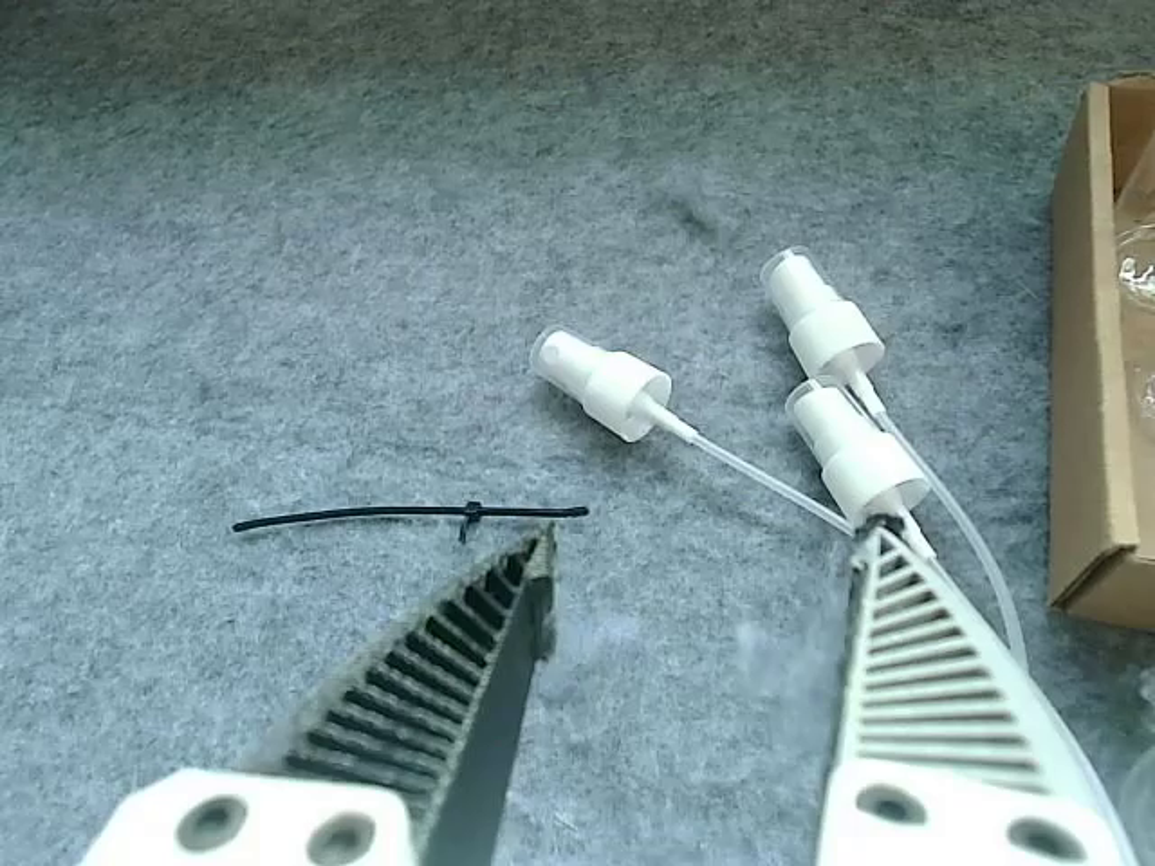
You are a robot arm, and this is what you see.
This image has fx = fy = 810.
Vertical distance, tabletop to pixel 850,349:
2 cm
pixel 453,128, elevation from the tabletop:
0 cm
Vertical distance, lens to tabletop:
21 cm
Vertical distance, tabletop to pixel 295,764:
13 cm
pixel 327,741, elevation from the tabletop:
12 cm
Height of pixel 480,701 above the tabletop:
12 cm
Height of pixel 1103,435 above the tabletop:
4 cm
